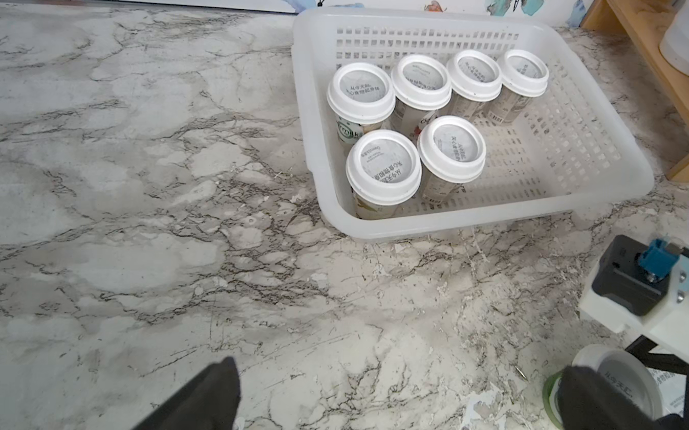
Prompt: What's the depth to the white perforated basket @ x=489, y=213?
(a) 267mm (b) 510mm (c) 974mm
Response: a

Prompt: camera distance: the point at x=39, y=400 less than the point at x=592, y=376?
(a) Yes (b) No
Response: b

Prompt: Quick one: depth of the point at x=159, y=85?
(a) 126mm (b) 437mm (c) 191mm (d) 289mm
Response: b

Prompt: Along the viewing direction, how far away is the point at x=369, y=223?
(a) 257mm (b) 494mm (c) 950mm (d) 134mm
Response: a

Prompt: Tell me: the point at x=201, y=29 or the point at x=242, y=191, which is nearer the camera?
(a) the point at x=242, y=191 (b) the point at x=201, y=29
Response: a

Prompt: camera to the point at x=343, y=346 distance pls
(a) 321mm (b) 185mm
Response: a

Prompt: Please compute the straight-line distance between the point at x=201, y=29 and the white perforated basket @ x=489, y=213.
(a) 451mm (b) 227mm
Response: a

